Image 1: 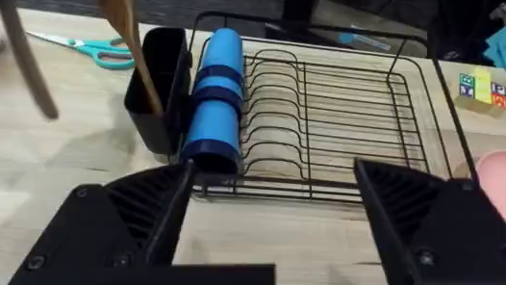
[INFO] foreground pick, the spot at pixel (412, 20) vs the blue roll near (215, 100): The blue roll near (215, 100)
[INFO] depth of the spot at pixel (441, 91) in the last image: 659 millimetres
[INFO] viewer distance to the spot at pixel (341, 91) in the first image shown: 636 millimetres
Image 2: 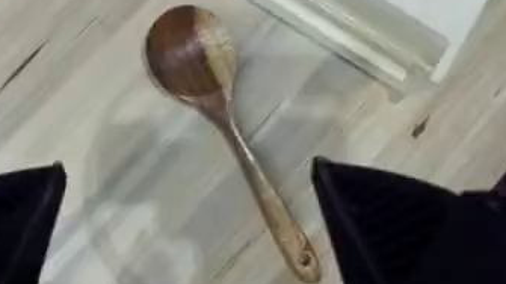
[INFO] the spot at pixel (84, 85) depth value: 431 millimetres
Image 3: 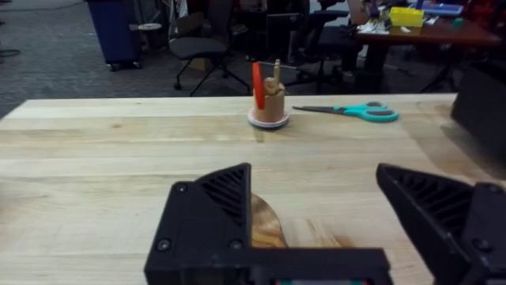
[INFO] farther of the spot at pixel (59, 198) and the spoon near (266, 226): The spot at pixel (59, 198)
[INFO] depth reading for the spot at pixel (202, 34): 2713 millimetres
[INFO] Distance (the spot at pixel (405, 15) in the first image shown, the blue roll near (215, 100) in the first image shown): 2289 millimetres
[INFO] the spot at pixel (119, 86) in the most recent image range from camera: 2891 millimetres
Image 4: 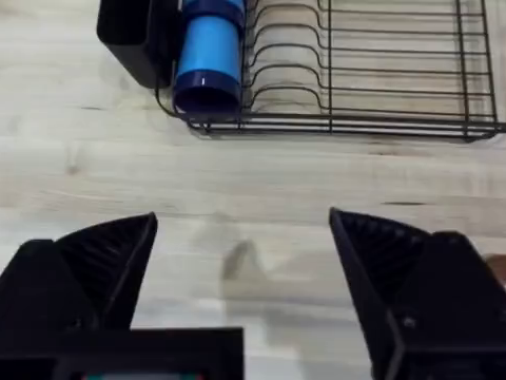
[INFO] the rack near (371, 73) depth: 498 millimetres
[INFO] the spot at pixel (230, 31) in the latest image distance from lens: 427 millimetres
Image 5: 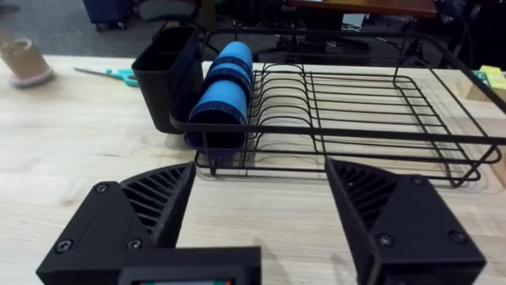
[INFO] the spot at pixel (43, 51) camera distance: 2834 millimetres
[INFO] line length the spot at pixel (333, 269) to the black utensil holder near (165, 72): 280 millimetres
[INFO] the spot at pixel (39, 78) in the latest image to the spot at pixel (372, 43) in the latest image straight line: 3156 millimetres
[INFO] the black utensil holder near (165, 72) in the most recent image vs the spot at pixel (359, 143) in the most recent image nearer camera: The black utensil holder near (165, 72) in the most recent image
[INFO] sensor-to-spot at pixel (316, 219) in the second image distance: 461 millimetres
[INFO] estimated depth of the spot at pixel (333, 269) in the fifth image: 290 millimetres
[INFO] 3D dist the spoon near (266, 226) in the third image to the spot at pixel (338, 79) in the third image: 2725 millimetres
